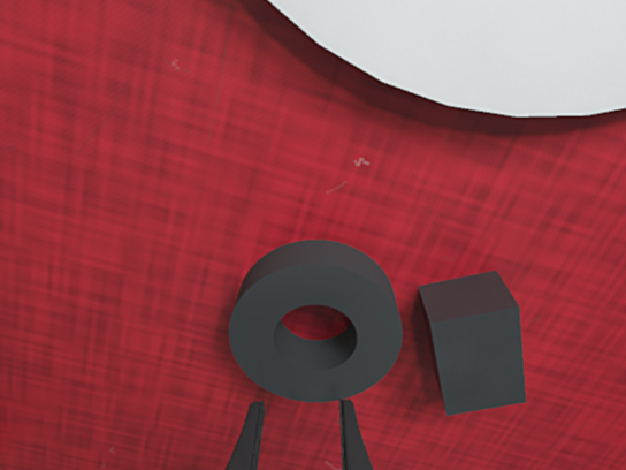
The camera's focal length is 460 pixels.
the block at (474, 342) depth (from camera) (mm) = 169
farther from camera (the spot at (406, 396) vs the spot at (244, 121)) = spot at (406, 396)
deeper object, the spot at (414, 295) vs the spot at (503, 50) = spot at (414, 295)
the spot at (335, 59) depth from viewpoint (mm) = 150
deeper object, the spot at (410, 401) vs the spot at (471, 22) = spot at (410, 401)
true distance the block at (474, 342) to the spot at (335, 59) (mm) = 111
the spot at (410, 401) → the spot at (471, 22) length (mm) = 162
